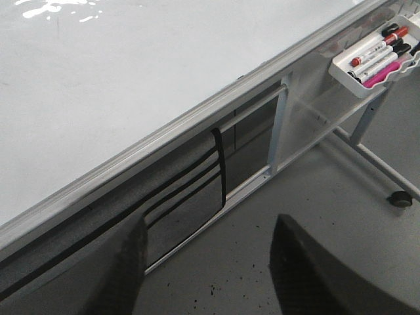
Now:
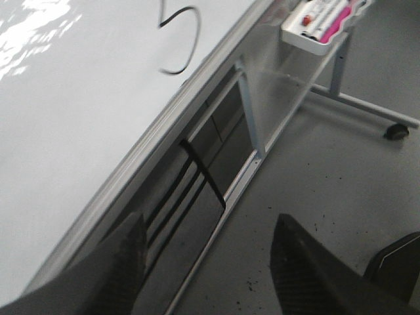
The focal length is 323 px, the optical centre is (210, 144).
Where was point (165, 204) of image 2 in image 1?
[180, 178]
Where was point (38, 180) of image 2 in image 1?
[100, 111]
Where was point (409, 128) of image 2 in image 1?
[414, 199]
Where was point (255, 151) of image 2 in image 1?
[268, 166]
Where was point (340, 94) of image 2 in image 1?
[359, 144]
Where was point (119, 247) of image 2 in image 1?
on the gripper
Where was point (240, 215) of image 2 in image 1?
[229, 223]
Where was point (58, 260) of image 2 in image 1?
[90, 185]
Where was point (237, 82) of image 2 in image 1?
[277, 96]
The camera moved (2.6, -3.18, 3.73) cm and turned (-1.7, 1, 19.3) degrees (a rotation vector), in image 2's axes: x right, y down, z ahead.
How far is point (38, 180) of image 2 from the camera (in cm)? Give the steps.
Match in image 1: (100, 111)
Lens distortion: small
Corrected for the turn = (100, 111) rotated by (1.7, -1, -19.3) degrees = (87, 141)
Disparity in x = 87 - 38 = 49 px
Pixels from centre = 87 - 210 = -123 px
Depth = (focal length · move right - pixels from centre · move ahead) / disparity = (323 · 2.6 - (-123) · 3.73) / 49 = (839.8 - (-458.79)) / 49 = 1298.59 / 49 = 26.5 cm
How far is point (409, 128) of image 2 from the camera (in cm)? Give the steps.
Match in image 1: (414, 199)
Lens distortion: small
Corrected for the turn = (414, 199) rotated by (1.7, -1, -19.3) degrees = (411, 120)
Disparity in y = 120 - 128 = -8 px, too small to triangulate
Depth by eye ≈ 109.7 cm
